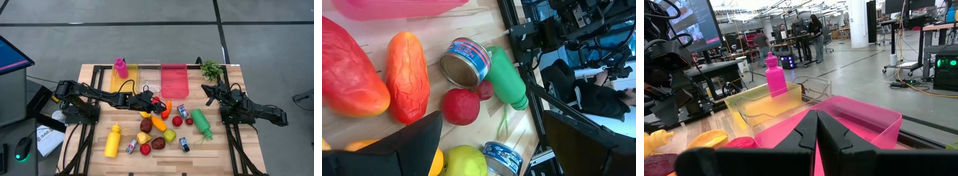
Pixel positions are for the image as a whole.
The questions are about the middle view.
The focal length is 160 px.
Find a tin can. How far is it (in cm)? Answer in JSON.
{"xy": [464, 61], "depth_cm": 24.7}
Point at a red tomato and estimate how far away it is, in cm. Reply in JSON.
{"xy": [461, 106], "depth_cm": 25.2}
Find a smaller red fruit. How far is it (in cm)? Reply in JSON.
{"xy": [484, 90], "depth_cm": 32.2}
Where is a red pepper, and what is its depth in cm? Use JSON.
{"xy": [349, 80], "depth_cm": 14.7}
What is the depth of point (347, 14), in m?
0.190
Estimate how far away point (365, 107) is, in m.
0.155
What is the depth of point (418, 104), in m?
0.200
